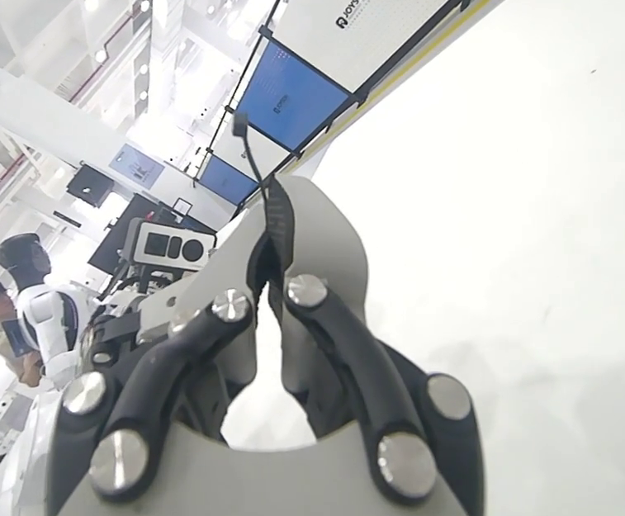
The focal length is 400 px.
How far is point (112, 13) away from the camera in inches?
245.85

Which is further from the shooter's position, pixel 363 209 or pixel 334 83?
pixel 334 83

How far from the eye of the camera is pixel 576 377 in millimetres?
179

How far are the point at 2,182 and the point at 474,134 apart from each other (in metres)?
8.634

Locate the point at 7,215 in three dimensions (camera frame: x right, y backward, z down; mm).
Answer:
(-6161, -6823, -887)

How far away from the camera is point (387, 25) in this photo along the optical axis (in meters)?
2.485

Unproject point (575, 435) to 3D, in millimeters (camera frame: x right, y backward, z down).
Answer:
(103, -169, 68)

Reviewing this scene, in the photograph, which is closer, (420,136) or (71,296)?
(420,136)

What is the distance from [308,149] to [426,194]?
3.804 m

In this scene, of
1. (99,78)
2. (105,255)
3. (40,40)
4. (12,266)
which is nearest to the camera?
(12,266)

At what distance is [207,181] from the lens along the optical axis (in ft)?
17.654

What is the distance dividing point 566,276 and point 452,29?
2604 millimetres

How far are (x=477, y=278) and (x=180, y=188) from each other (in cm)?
572.5

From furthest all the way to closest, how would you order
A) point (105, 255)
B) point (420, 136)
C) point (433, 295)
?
point (105, 255)
point (420, 136)
point (433, 295)

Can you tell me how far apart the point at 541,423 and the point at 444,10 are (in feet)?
9.241

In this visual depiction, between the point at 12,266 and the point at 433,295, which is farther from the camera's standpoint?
the point at 12,266

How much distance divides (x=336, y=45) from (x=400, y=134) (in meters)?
2.739

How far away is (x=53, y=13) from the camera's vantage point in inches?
215.18

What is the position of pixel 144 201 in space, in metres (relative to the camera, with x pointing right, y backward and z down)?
(-2.366, -4.994, -0.844)

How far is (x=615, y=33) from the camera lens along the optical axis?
25.8 centimetres

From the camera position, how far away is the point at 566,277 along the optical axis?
20.6cm

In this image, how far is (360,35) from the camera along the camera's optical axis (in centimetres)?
262.6

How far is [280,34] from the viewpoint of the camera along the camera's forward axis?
2.825m
